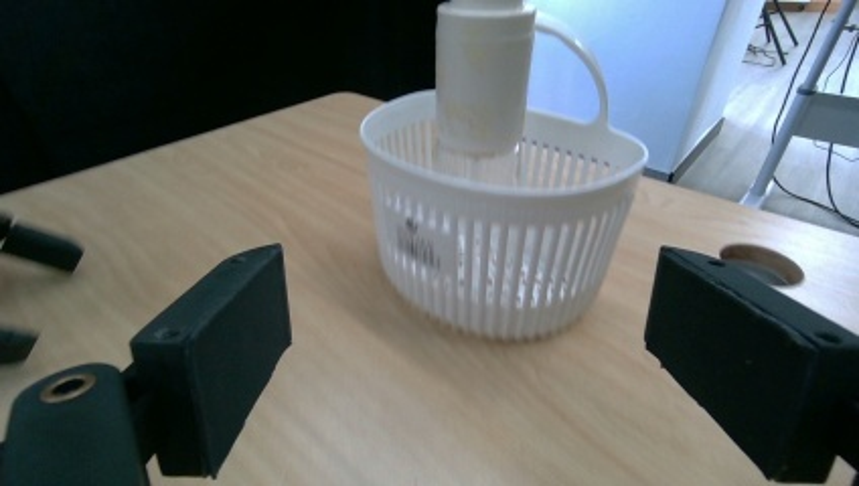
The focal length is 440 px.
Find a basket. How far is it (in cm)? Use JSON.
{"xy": [497, 250], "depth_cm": 21.3}
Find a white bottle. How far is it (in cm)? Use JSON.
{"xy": [485, 29], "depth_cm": 19.3}
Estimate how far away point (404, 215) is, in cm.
23.2
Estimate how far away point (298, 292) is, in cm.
29.2
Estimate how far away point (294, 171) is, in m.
0.440
